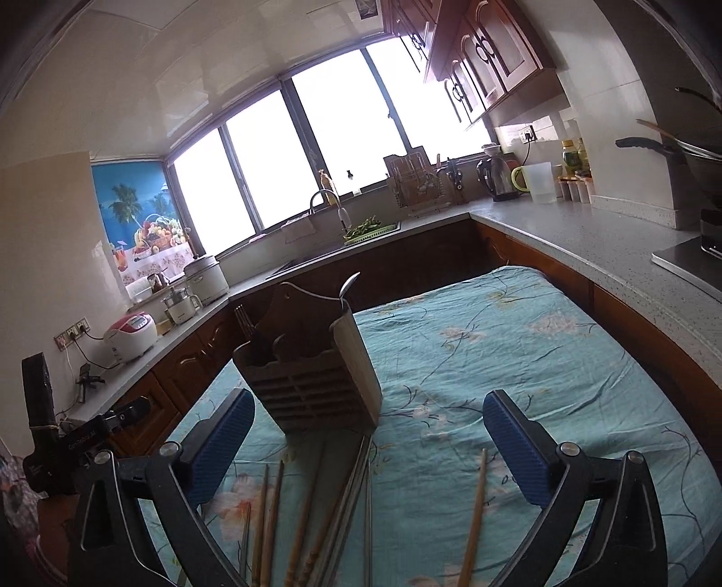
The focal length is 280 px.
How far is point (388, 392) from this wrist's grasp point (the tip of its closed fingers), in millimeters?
257

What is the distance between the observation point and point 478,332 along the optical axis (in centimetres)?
41.1

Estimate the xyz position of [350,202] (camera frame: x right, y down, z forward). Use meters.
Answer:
(-0.103, -0.720, 1.768)

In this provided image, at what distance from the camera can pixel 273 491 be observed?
26.3cm

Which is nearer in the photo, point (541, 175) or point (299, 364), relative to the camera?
point (299, 364)

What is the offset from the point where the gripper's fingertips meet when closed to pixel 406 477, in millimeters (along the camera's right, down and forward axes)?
(38, 128, 107)

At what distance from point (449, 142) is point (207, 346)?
6.718ft

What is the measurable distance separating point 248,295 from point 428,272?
3.308 ft

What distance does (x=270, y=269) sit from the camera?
191.6 cm

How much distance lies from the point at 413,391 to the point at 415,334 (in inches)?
5.85

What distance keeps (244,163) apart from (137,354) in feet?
5.54

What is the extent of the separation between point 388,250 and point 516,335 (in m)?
1.01

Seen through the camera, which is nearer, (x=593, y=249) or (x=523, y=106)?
(x=593, y=249)

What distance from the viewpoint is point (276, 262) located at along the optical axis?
2.02 meters

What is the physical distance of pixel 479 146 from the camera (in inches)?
64.95

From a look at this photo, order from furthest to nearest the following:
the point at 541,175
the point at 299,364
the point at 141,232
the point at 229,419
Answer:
the point at 141,232 > the point at 541,175 > the point at 299,364 > the point at 229,419

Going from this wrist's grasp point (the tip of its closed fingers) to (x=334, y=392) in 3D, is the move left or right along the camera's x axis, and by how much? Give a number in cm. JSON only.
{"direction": "left", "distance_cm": 3.7}

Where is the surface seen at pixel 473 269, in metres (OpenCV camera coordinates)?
(0.530, -0.200, 1.294)

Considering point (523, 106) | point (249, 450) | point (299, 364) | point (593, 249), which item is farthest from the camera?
point (523, 106)

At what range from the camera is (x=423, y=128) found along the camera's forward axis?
167.9cm

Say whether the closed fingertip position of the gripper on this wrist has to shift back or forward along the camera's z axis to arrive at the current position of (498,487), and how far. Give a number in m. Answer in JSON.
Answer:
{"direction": "forward", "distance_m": 0.055}

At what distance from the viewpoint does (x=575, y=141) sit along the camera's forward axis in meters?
0.76

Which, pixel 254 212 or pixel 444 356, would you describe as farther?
pixel 254 212

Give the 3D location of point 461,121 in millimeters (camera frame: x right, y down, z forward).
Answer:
(621, -1223, 1426)

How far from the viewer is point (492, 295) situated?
504mm

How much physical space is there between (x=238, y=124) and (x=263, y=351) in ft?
7.67

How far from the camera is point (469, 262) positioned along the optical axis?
4.214ft
